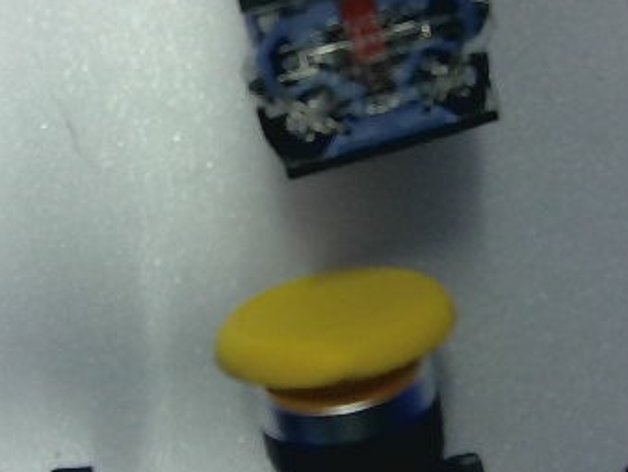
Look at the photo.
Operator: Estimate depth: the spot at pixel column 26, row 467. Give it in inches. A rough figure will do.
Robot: 7 in
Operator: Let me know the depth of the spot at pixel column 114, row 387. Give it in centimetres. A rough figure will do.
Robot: 17 cm
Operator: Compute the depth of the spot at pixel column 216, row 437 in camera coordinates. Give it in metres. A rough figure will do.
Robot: 0.17 m
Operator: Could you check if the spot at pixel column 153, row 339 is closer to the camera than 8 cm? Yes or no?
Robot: No
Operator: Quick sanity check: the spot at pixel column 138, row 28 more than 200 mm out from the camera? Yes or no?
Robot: No
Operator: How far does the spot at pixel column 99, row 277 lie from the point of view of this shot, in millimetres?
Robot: 164 mm
